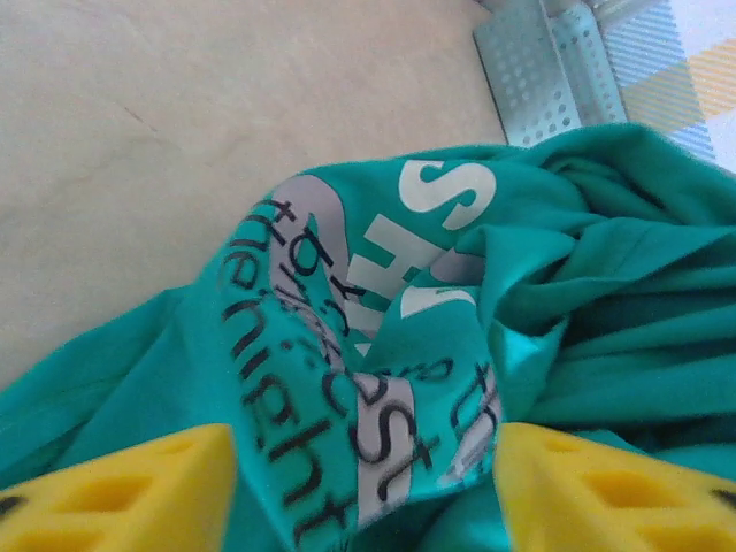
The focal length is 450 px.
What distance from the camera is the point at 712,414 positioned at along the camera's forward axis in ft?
0.378

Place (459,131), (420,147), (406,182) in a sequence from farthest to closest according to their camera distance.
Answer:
(459,131) → (420,147) → (406,182)

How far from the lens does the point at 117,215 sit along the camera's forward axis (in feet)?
0.699

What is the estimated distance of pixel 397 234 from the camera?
152 mm

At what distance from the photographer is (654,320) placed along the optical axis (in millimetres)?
135

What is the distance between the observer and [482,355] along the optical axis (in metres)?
0.113

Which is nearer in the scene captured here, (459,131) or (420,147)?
(420,147)

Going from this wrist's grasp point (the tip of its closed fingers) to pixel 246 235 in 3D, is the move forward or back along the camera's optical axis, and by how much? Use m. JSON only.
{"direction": "forward", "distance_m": 0.033}

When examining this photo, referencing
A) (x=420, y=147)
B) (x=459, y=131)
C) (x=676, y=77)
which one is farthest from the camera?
(x=676, y=77)

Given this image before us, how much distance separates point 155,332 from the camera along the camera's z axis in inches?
7.90

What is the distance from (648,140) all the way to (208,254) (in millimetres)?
203

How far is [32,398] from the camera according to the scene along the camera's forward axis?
171 millimetres

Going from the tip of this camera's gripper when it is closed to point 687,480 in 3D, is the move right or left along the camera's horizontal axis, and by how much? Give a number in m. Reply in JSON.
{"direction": "right", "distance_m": 0.047}

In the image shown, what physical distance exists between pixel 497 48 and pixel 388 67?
0.627 feet

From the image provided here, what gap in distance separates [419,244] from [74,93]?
0.181 m

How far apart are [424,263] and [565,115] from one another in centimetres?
40.7

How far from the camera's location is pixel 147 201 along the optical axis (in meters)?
0.224

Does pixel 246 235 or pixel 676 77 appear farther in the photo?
pixel 676 77

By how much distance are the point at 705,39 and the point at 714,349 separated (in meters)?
0.671

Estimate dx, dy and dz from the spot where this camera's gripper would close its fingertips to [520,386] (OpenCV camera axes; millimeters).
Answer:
(45, -4, 36)

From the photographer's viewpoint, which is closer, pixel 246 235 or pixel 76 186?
pixel 246 235

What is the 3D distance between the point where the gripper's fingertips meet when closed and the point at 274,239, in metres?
0.063

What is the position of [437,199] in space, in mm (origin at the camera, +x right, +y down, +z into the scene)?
(26, -26, 152)

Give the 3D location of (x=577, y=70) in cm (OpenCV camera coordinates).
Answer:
(30.8, -29.4, 63.6)

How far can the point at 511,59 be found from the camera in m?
0.501

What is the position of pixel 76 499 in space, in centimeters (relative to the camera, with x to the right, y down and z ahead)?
(-4.2, 3.3, 6.6)

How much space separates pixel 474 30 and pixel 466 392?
0.539 meters
